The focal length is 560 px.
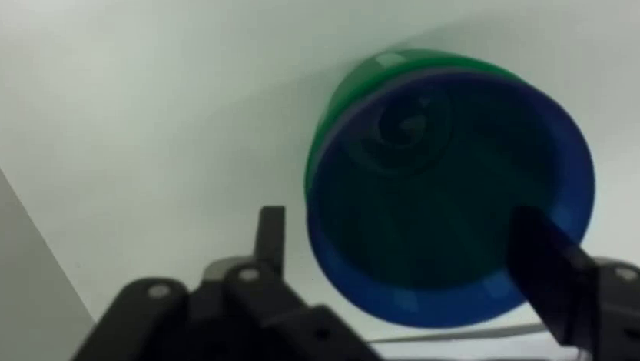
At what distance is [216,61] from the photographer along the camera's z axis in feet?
0.782

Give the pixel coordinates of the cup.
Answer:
(432, 186)

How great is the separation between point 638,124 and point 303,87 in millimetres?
146

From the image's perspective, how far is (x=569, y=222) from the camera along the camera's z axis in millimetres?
167

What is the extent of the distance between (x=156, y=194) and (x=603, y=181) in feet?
0.677

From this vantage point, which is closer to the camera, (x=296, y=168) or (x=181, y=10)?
(x=181, y=10)

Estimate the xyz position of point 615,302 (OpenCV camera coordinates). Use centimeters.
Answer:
(5.6, 2.3, 11.1)

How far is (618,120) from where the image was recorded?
25.2 centimetres

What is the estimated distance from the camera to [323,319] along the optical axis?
0.326ft

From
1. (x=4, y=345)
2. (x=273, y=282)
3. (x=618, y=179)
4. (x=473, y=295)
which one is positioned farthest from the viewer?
(x=618, y=179)

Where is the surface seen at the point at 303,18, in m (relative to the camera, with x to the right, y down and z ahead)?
(-0.007, -0.067, 0.232)

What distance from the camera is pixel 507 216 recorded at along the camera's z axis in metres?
0.189

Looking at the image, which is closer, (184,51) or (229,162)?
(184,51)

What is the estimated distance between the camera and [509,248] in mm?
170

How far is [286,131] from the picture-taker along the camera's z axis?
0.252 meters

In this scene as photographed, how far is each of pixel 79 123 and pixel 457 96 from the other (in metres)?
0.166

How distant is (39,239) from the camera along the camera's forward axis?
0.273 meters
